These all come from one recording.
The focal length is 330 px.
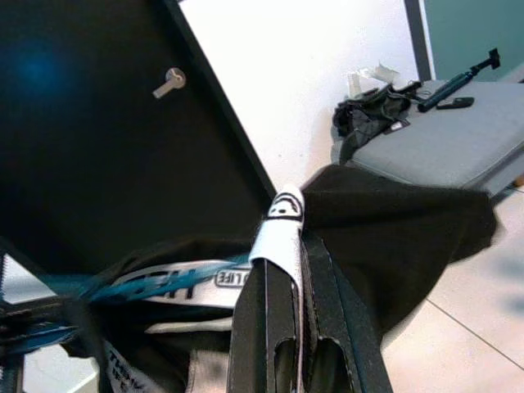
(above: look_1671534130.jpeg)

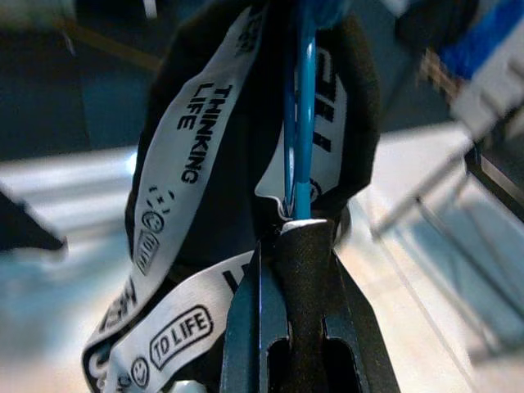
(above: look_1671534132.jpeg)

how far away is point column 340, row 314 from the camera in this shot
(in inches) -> Approximately 2.8 inches.
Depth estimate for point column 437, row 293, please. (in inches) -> Approximately 36.3 inches.
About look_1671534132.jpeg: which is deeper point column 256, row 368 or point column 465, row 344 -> Point column 465, row 344.
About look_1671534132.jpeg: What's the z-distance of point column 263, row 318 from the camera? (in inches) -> Approximately 2.7 inches.
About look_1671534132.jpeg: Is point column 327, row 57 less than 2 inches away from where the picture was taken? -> No.
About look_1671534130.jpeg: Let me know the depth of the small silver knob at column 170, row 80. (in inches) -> Approximately 42.0 inches.
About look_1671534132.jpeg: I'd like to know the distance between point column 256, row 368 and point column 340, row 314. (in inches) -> Approximately 0.8 inches.
